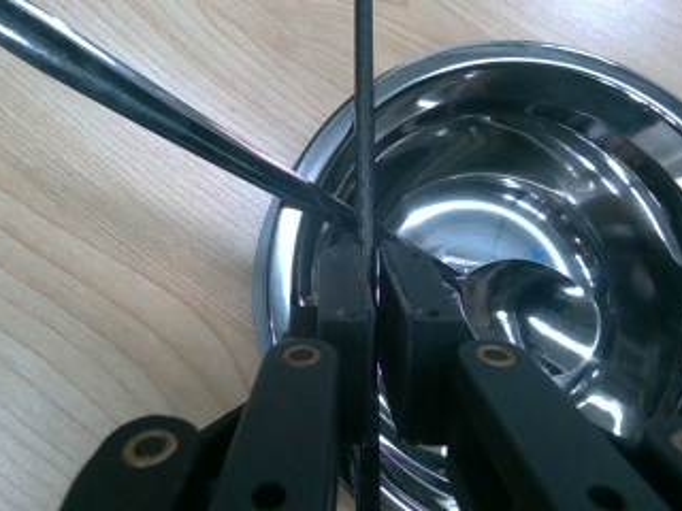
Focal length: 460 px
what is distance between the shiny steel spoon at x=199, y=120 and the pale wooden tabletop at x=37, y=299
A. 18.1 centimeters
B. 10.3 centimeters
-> B
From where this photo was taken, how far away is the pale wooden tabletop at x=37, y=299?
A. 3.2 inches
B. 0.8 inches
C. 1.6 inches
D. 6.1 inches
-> D
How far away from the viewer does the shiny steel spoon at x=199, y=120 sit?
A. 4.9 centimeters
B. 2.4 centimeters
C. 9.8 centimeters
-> C
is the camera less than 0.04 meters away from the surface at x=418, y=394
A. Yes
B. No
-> B
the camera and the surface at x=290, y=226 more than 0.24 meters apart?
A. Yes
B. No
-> B
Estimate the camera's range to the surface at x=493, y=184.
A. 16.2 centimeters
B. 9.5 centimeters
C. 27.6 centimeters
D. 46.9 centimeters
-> A
